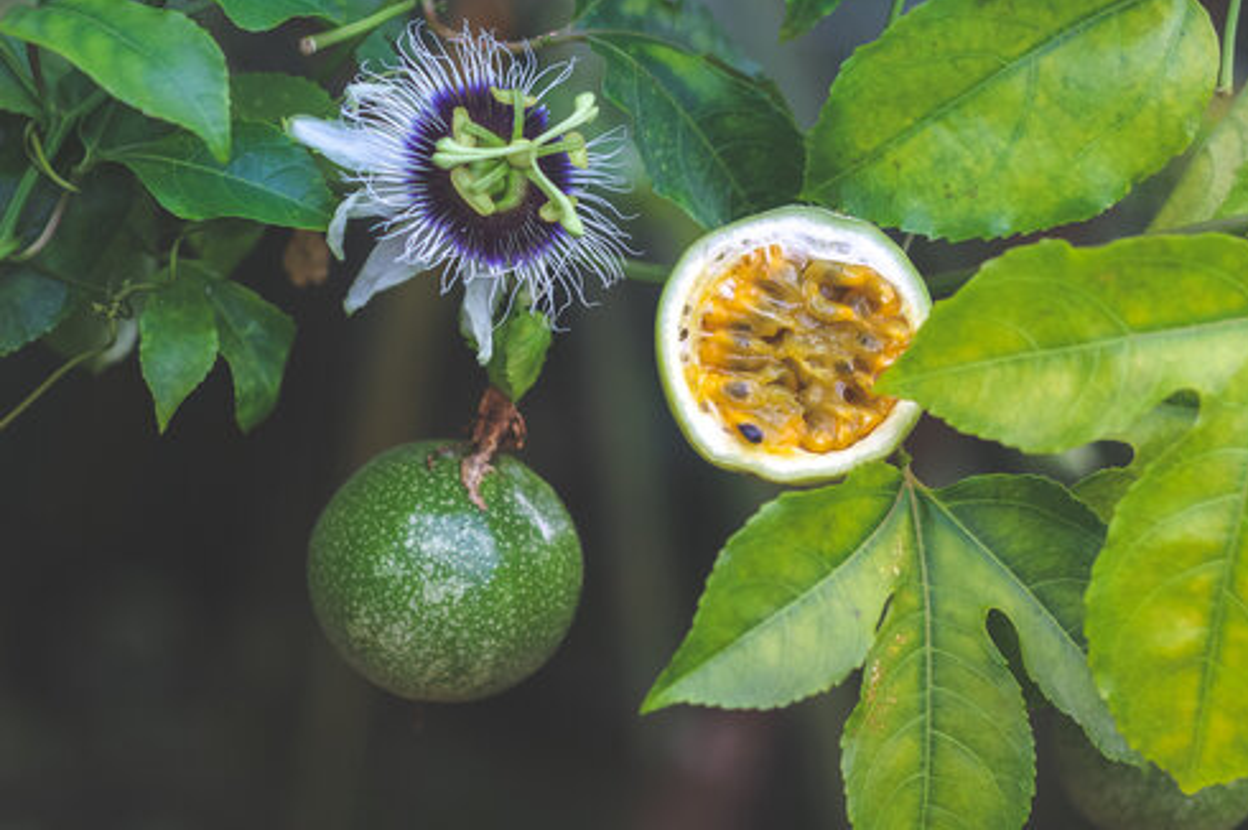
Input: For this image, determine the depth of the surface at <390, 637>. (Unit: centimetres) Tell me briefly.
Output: 47.6 cm.
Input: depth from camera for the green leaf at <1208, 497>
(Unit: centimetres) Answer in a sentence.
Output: That's 41.1 cm.
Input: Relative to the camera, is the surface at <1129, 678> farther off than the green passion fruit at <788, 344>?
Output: No.
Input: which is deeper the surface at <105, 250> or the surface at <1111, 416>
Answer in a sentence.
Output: The surface at <105, 250> is deeper.
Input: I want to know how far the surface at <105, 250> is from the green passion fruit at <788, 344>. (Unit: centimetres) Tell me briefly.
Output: Roughly 16.1 cm in a straight line.
